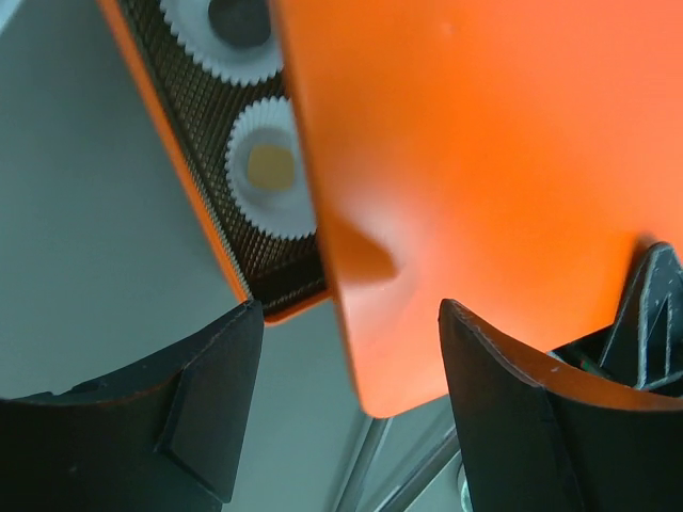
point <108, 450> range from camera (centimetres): 5.8
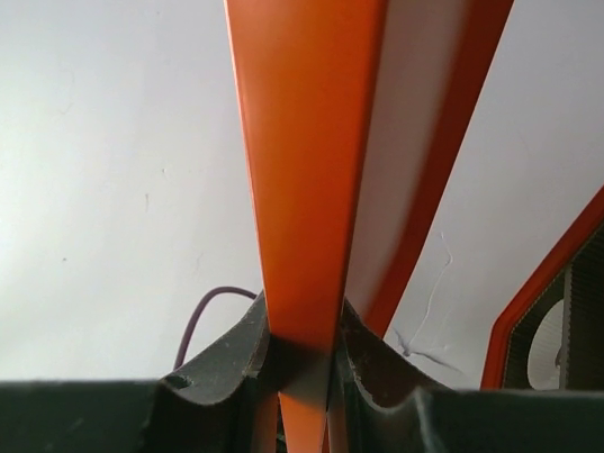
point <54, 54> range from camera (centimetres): 64.4
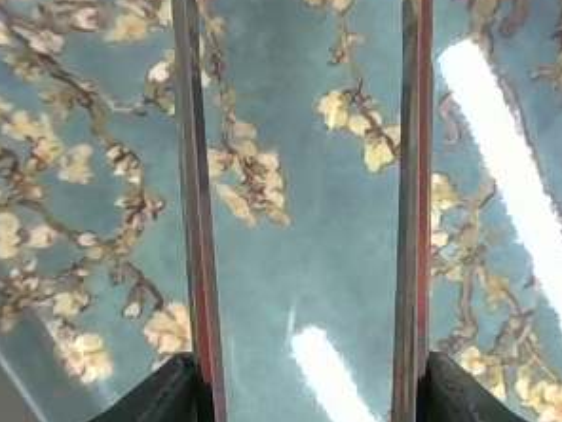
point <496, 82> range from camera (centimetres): 22.4
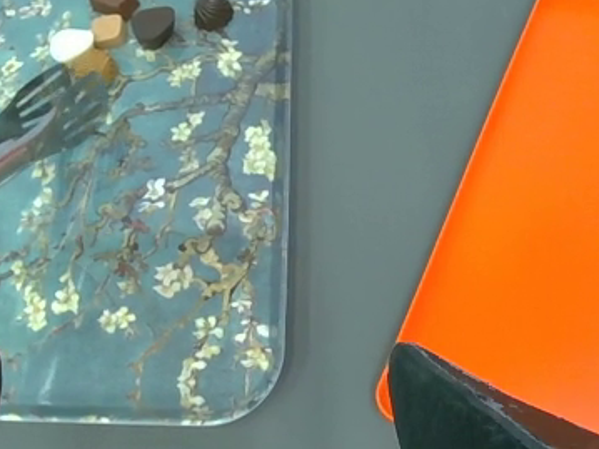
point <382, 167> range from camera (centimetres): 43.5
